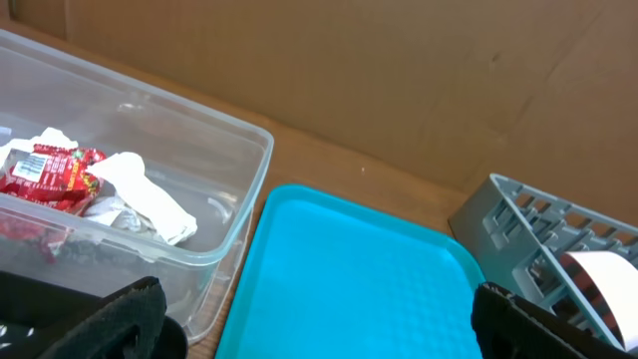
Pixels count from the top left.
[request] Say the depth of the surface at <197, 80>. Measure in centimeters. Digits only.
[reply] 58.6
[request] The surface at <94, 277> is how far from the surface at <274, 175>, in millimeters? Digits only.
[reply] 283
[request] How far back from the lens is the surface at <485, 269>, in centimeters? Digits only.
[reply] 43.2
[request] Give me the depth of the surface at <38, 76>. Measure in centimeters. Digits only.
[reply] 31.9
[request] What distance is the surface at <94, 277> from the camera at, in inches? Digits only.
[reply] 8.3
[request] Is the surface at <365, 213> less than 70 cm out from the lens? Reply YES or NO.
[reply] YES
